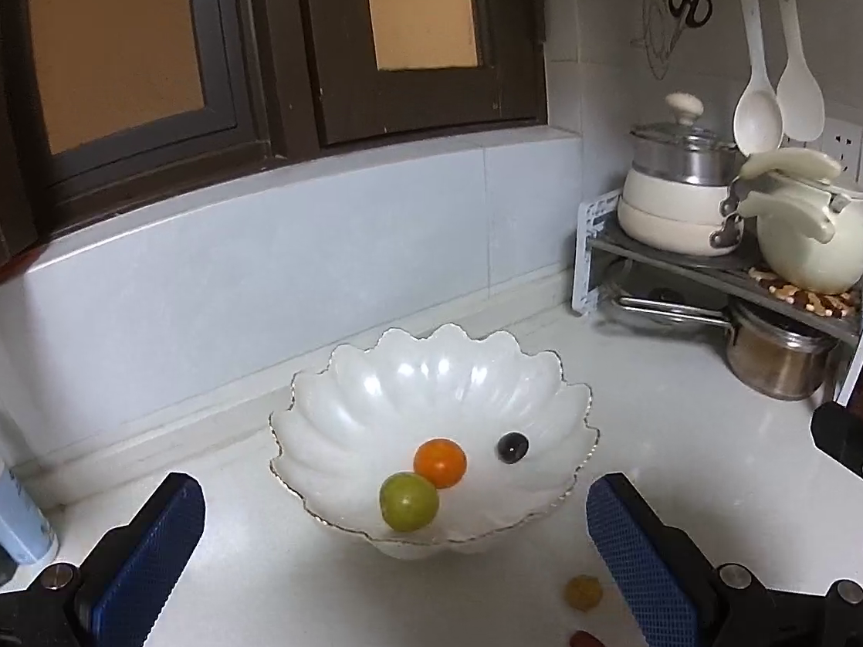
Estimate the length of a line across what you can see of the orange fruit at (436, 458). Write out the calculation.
Physical size: about 4.4 cm
Edge pixels: (420, 446), (461, 477)
Size in pixels = sqrt((461 - 420)^2 + (477 - 446)^2) = 51 px
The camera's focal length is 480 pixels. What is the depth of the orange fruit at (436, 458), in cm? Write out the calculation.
Distance = focal length * physical size / size in pixels = 480 * 4.4 / 51 = 41.4 cm
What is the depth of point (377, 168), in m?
0.466
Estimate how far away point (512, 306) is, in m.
0.632
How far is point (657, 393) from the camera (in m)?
0.484
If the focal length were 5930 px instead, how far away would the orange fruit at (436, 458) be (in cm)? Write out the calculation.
Distance = focal length * physical size / size in pixels = 5930 * 4.4 / 51 = 511.6 cm
